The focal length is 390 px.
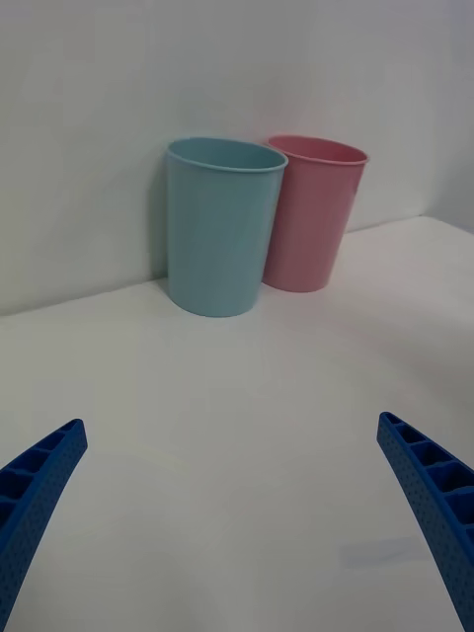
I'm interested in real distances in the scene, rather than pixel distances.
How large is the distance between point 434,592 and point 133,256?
1.792ft

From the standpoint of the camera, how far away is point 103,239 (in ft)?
1.877

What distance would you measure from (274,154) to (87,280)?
337mm

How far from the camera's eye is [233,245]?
0.529 meters

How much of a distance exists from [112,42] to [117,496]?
492 mm

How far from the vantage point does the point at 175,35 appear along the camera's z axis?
1.561 feet

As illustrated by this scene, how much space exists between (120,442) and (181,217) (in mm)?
291

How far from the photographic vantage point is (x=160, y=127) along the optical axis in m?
0.528

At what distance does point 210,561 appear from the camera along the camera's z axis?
312 millimetres

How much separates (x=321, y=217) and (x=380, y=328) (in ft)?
0.657

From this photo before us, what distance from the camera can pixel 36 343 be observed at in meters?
0.512

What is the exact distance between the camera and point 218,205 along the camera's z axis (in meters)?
0.492

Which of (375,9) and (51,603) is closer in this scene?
(51,603)

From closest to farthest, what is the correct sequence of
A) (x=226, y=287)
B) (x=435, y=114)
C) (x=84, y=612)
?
(x=84, y=612) → (x=226, y=287) → (x=435, y=114)

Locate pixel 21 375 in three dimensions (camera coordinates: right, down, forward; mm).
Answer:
(-258, 69, 464)

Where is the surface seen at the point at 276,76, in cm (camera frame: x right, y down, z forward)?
(6.3, -36.5, 58.2)

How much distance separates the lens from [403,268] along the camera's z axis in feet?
2.648

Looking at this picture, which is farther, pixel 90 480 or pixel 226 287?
pixel 226 287

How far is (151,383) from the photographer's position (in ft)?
1.558

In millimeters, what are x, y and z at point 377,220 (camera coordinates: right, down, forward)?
(349, -240, 951)

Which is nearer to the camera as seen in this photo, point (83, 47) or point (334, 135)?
point (83, 47)

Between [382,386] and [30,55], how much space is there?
56.4cm

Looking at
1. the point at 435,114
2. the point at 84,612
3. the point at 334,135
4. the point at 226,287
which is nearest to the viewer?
the point at 84,612
